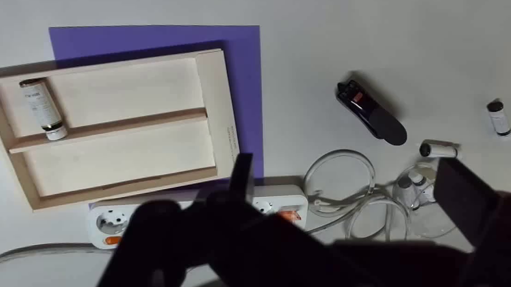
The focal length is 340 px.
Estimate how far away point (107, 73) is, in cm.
43.2
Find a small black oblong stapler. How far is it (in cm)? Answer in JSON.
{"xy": [371, 113], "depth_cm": 50.5}
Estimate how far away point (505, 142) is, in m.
0.655
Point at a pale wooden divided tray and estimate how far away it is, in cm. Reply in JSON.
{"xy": [220, 99], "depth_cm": 47.1}
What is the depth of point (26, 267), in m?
0.499
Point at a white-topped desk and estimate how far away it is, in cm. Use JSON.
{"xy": [309, 48], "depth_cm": 49.0}
